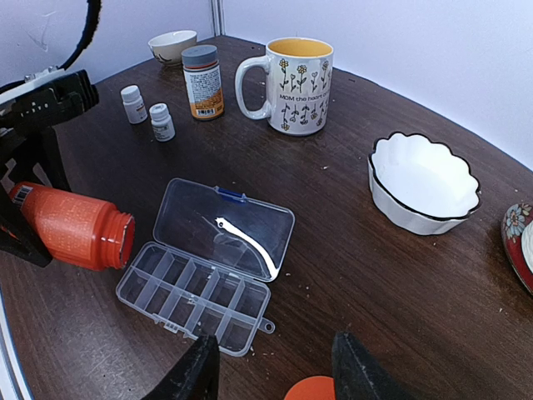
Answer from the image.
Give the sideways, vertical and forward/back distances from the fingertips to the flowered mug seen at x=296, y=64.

right by 2.8 cm, up by 10.8 cm, forward by 27.7 cm

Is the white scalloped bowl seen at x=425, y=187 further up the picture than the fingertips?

yes

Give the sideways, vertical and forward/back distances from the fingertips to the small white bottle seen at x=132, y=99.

left by 22.2 cm, up by 7.3 cm, forward by 35.7 cm

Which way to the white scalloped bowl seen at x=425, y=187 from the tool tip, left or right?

right

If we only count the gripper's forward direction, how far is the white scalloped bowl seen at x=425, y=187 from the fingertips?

approx. 23.0 cm

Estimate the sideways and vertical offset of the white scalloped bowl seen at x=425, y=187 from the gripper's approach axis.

right by 18.7 cm, down by 2.7 cm

